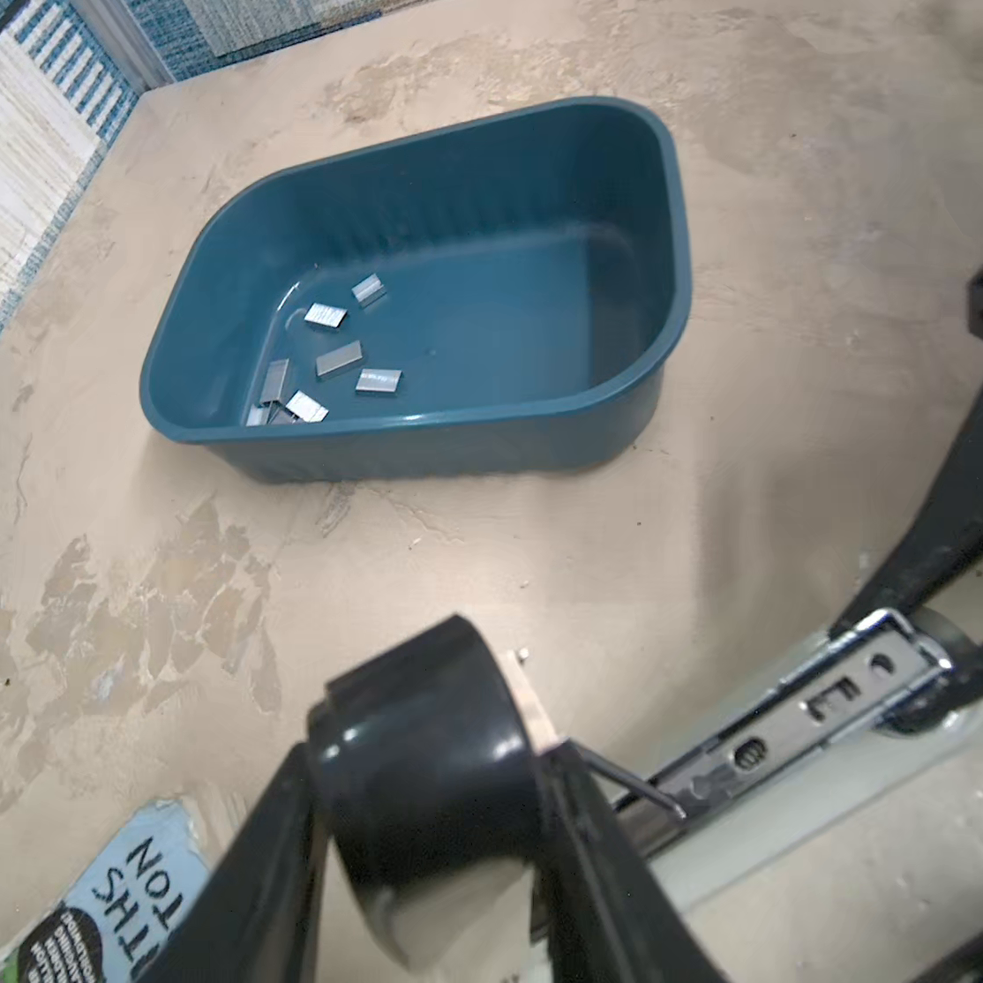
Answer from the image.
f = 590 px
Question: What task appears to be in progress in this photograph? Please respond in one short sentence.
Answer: A robotic or hand-held gripper appears to be handling small metal pieces at a blue container.

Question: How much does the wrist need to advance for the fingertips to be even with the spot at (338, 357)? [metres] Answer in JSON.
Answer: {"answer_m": 0.251}

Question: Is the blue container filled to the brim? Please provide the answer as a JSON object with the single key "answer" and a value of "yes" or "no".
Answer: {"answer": "no"}

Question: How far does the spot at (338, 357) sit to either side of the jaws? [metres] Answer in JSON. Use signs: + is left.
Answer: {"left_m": 0.047}

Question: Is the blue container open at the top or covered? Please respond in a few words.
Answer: Open at the top.

